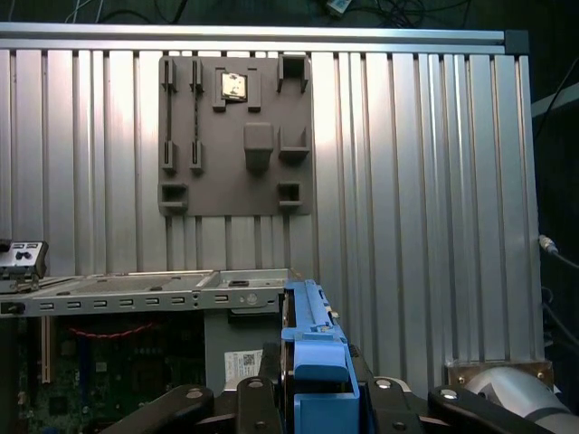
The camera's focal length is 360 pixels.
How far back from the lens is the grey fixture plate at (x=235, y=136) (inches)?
19.2 inches from the camera.
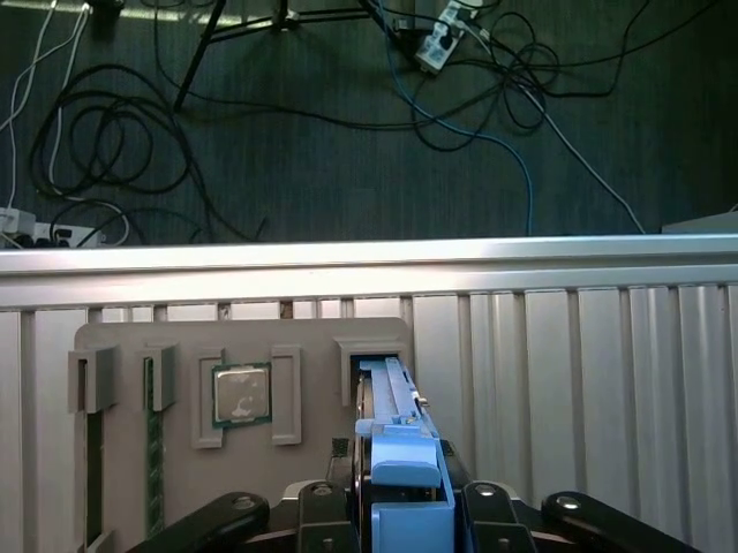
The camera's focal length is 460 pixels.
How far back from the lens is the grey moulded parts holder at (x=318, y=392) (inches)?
11.2 inches from the camera.
